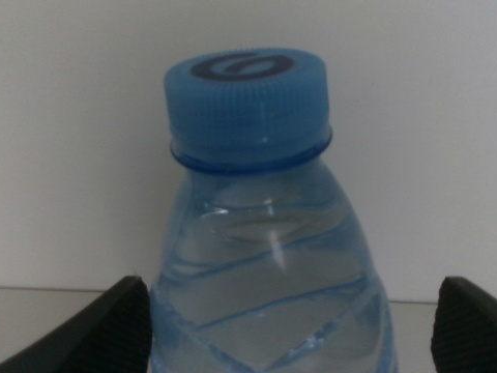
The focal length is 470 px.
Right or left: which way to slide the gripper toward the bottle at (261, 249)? left
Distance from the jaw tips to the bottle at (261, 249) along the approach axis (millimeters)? 123
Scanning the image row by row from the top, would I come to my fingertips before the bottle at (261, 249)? no
